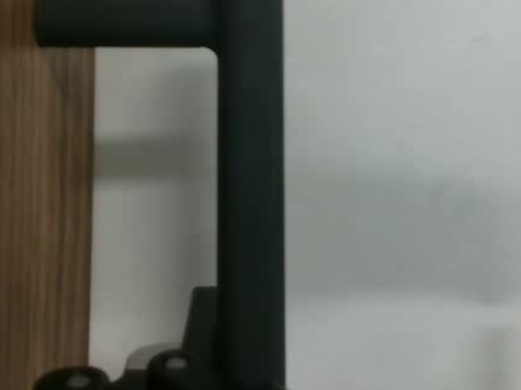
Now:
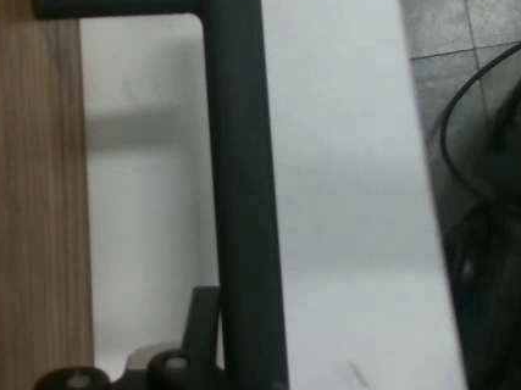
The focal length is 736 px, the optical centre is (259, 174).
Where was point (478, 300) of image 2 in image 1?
out of view
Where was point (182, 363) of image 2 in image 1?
on the gripper
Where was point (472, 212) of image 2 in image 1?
out of view
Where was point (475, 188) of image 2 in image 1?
out of view
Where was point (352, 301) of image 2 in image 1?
out of view
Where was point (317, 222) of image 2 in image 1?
out of view
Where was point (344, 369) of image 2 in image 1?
out of view
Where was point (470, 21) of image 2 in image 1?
out of view
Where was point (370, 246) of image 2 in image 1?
out of view
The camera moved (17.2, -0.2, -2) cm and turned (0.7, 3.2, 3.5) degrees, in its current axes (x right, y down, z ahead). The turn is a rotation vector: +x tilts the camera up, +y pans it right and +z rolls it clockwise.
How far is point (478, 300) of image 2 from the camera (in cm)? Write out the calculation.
Match in image 1: out of view, so can't triangulate
Depth by eye ≈ 64.6 cm
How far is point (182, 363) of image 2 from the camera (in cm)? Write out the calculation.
Match in image 1: it moves with the camera, so can't triangulate
Depth by eye ≈ 12.8 cm
